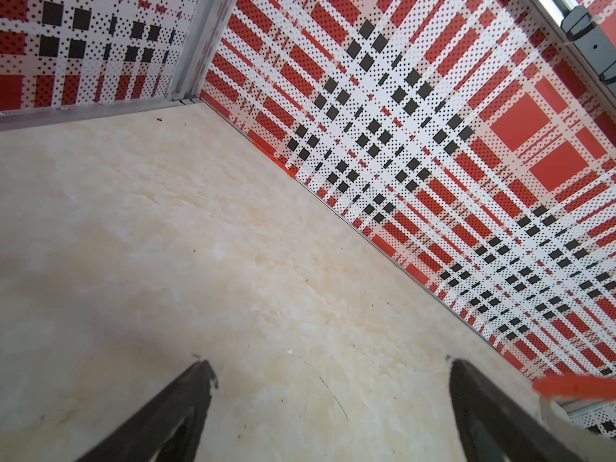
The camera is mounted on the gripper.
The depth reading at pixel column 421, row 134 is 49.2 centimeters.
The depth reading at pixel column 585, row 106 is 39.6 centimeters.
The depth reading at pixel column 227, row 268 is 30.0 centimeters.
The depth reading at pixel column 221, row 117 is 56.2 centimeters.
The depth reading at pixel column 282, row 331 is 28.8 centimeters.
